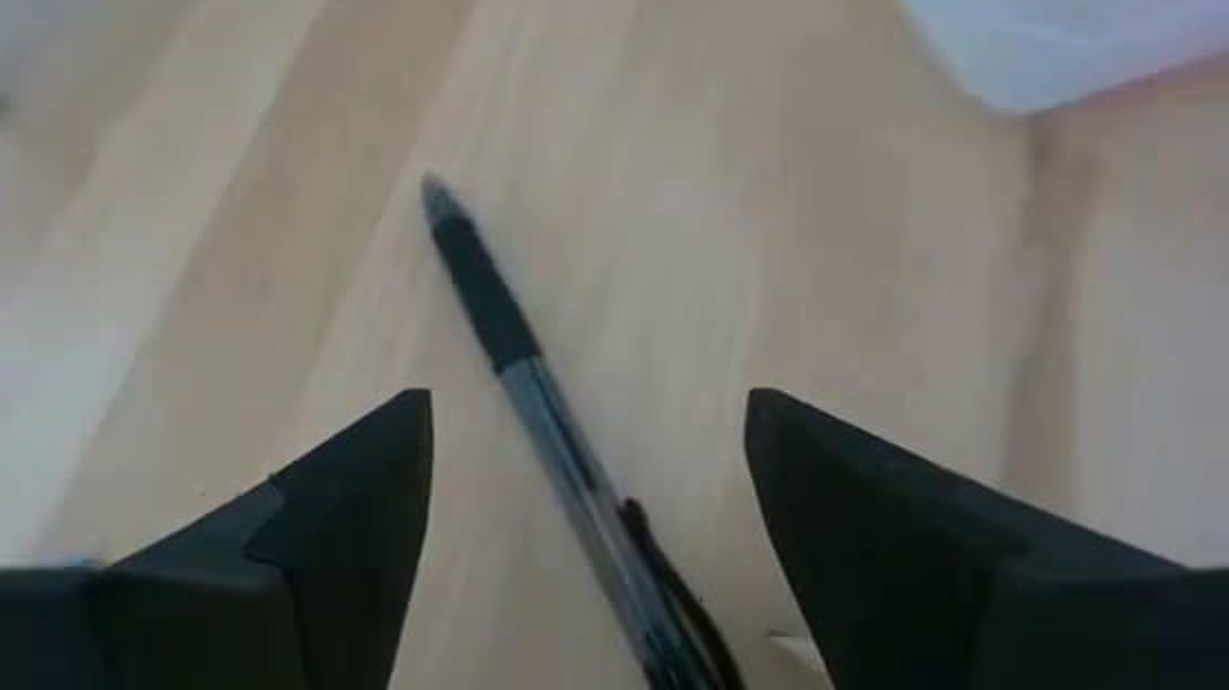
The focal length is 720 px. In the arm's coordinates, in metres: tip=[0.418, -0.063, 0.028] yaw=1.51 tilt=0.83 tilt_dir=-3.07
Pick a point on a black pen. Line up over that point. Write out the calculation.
Black pen: pixel (535, 393)
Where the gripper would land: (606, 474)
Error right in the picture ≈ -0.013 m
Error up in the picture ≈ 0.016 m
Picture right, in the arm's axes = (cos(yaw), sin(yaw)) = (cos(1.51), sin(1.51)) = (0.061, 0.998)
Picture up, in the arm's axes = (-sin(yaw), cos(yaw)) = (-0.998, 0.061)
Move = error right * picture right + error up * picture up = -0.013 * (0.061, 0.998) + 0.016 * (-0.998, 0.061) = (-0.017, -0.012) m
Goal = tip + move = (0.418, -0.063) + (-0.017, -0.012) = (0.401, -0.075) m
Length of the move = sqrt((-0.017)^2 + (-0.012)^2) = 0.021 m
Already lined up (within 0.02 m)? 0.021 >= 0.02, so no
